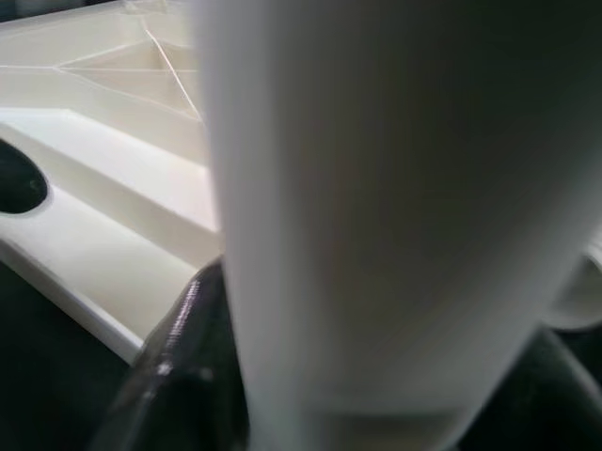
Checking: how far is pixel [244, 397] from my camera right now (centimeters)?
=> 6.0
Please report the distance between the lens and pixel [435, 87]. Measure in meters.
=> 0.044
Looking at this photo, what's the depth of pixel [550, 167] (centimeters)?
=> 6.2
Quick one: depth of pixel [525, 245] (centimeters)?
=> 7.6
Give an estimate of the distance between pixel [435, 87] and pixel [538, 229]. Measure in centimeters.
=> 5.3
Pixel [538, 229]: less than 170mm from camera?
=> yes
